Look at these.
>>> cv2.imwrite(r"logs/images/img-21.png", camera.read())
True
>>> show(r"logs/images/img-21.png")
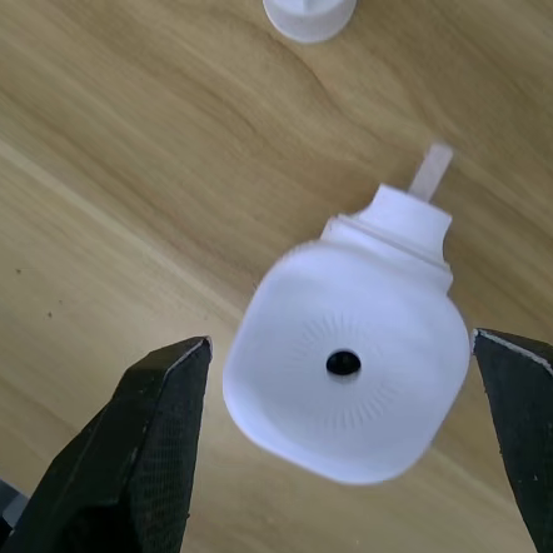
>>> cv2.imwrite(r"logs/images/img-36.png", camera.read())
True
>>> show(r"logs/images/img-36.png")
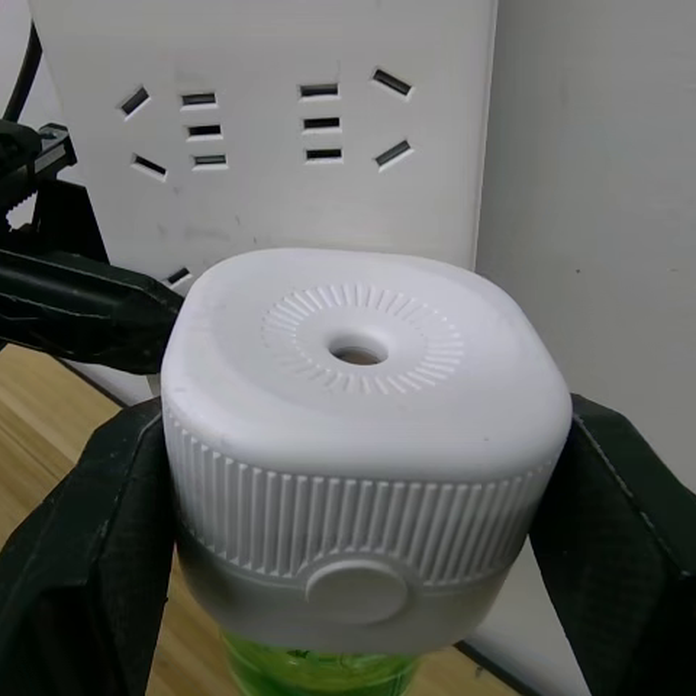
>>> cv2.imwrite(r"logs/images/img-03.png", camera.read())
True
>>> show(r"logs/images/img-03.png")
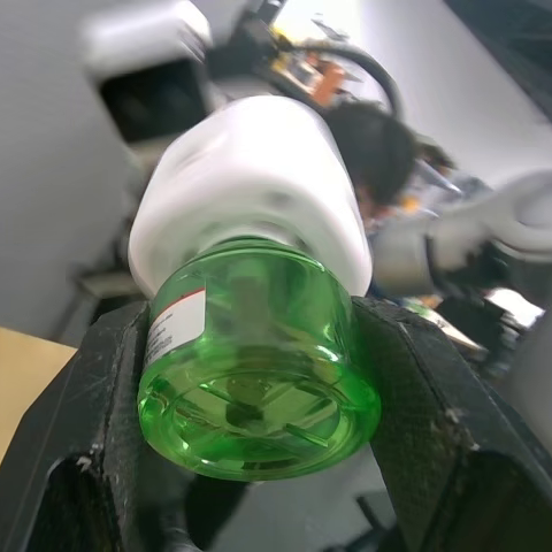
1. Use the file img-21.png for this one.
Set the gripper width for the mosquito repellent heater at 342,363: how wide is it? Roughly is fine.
The mosquito repellent heater at 342,363 is approximately 4 centimeters in width.
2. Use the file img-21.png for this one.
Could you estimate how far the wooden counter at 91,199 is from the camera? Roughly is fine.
The distance from the camera to the wooden counter at 91,199 comes out to 15 centimeters.
